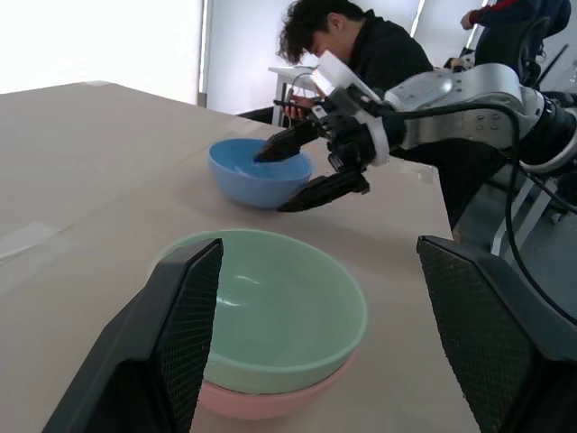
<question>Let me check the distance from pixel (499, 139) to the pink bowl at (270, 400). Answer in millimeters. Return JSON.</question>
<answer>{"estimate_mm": 324}</answer>
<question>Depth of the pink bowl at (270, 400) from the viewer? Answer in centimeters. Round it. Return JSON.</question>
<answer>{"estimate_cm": 18}</answer>
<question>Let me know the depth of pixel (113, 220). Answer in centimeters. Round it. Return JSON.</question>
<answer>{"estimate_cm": 38}</answer>
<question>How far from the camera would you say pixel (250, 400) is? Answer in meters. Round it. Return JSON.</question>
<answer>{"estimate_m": 0.18}</answer>
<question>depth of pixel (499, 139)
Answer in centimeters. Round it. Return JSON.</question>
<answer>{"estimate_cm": 35}</answer>
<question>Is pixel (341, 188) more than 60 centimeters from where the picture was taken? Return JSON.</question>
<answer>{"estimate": false}</answer>
